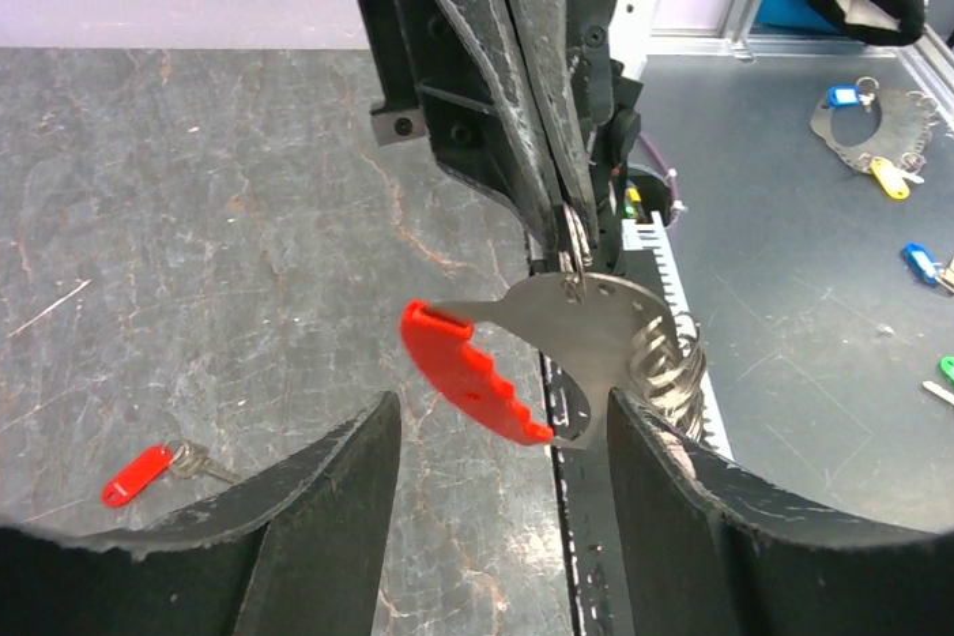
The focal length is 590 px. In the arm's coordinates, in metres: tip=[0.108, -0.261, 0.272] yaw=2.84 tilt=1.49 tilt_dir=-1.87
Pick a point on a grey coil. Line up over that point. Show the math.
Grey coil: pixel (670, 361)
Where the gripper would land: (497, 601)
Gap right in the image ≈ 0.039 m
Gap up in the image ≈ 0.002 m
Image right, in the arm's axes = (cos(yaw), sin(yaw)) = (cos(2.84), sin(2.84)) = (-0.955, 0.297)
Image up, in the arm's axes = (-sin(yaw), cos(yaw)) = (-0.297, -0.955)
Move = gap right × image right + gap up × image up = 0.039 × (-0.955, 0.297) + 0.002 × (-0.297, -0.955) = (-0.038, 0.010) m
Target = tip + move = (0.108, -0.261) + (-0.038, 0.010) = (0.070, -0.251) m
Length of the move = √((-0.038)² + 0.010²) = 0.039 m
Already lined up (within 0.02 m)? 0.039 ≥ 0.02, so no
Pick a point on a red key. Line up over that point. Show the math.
Red key: pixel (140, 473)
Where the gripper would land: (497, 601)
Gap right in the image ≈ -0.241 m
Gap up in the image ≈ 0.077 m
Image right, in the arm's axes = (cos(yaw), sin(yaw)) = (cos(2.84), sin(2.84)) = (-0.955, 0.297)
Image up, in the arm's axes = (-sin(yaw), cos(yaw)) = (-0.297, -0.955)
Move = gap right × image right + gap up × image up = -0.241 × (-0.955, 0.297) + 0.077 × (-0.297, -0.955) = (0.207, -0.145) m
Target = tip + move = (0.108, -0.261) + (0.207, -0.145) = (0.315, -0.406) m
Length of the move = √(0.207² + (-0.145)²) = 0.253 m
Already lined up (within 0.02 m)? 0.253 ≥ 0.02, so no
